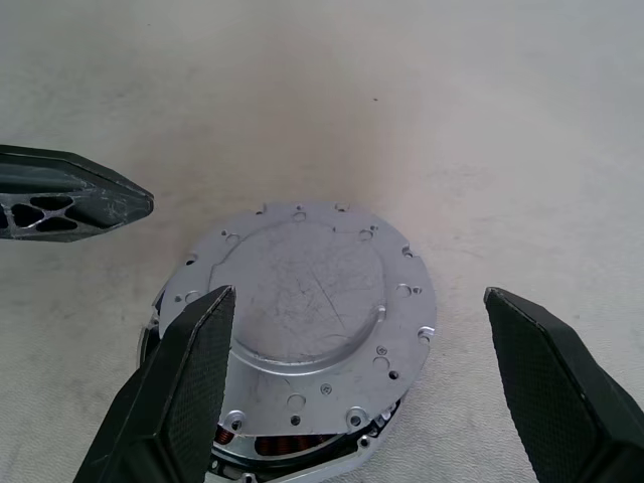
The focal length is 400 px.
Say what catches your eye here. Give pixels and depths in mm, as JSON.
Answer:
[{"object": "motor housing", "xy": [301, 461], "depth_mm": 114}, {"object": "lid", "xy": [301, 303], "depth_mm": 127}]

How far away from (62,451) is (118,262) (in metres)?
0.080

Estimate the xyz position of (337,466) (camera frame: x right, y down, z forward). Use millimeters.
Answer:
(6, 65, 114)

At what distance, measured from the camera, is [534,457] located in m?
0.076

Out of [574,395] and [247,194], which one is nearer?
[574,395]

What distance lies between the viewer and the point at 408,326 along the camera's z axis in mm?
127

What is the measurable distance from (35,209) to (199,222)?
77 millimetres

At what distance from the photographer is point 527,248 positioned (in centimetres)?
17.9

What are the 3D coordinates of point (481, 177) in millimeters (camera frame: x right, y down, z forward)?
(88, -34, 211)

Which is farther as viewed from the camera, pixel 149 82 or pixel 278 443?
pixel 149 82

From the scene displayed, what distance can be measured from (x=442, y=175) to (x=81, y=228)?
17.1 centimetres

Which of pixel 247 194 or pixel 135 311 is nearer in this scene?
pixel 135 311

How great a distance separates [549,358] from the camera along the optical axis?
2.87 inches

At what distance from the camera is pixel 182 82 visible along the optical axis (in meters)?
0.290

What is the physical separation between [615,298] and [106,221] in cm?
20.0

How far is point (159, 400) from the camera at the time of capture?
64 millimetres

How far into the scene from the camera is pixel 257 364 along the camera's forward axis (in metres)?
0.119

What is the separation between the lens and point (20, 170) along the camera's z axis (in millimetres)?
119
